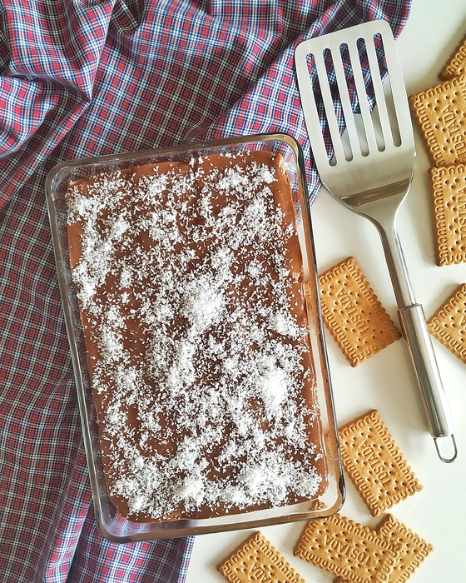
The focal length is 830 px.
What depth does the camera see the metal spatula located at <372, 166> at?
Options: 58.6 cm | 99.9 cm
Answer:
58.6 cm
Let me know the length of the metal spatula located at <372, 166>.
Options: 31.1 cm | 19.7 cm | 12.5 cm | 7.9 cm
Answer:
31.1 cm
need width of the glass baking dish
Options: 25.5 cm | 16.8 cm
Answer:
16.8 cm
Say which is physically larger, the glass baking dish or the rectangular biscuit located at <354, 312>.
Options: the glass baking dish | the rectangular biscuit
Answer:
the glass baking dish
